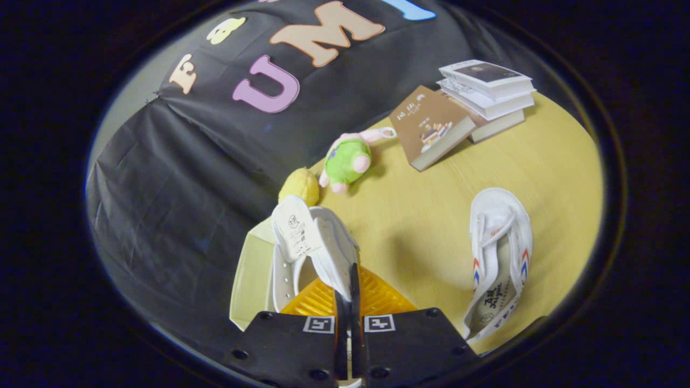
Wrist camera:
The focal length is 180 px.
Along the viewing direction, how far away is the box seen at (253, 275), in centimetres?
About 33.6 centimetres

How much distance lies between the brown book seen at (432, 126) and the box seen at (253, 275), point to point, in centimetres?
About 54.4 centimetres

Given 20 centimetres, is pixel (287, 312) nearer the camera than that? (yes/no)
Yes

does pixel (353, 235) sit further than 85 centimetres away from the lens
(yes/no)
No

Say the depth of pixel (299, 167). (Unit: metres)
About 0.982 metres

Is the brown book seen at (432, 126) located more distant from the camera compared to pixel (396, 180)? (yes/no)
No

